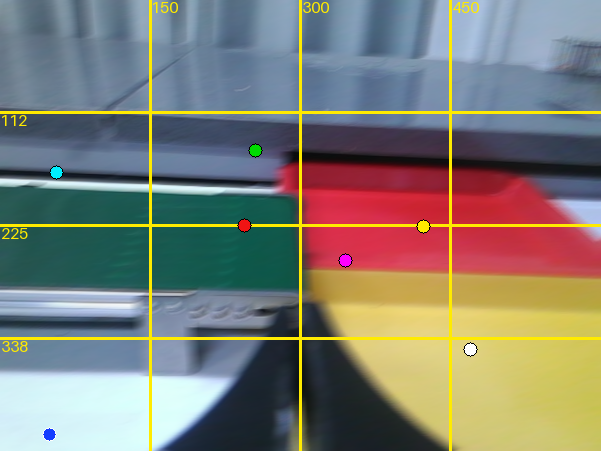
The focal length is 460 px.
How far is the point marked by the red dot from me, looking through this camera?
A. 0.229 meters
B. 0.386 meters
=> B
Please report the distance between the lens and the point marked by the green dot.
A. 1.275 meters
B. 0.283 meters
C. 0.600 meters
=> C
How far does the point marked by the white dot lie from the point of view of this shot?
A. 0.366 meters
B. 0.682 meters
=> A
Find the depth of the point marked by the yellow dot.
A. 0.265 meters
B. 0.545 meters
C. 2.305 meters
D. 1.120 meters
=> B
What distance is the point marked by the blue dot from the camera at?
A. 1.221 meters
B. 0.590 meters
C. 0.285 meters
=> C
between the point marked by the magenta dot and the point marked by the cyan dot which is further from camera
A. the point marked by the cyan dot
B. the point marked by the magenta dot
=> A
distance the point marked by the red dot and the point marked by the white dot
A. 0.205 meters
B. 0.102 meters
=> A
